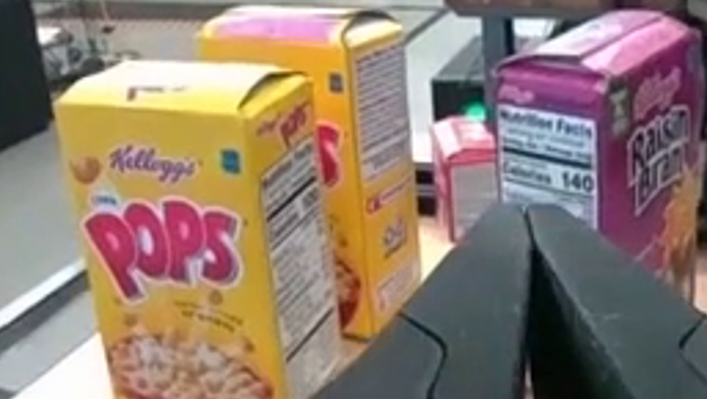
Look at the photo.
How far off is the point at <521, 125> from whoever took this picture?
about 12 inches
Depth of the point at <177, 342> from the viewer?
about 13 inches
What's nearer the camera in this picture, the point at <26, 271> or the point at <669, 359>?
the point at <669, 359>
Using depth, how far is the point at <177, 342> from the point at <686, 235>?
about 7 inches
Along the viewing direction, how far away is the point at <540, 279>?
about 3 inches
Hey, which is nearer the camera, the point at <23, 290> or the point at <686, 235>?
the point at <686, 235>
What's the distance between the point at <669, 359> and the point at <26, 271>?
about 114 inches
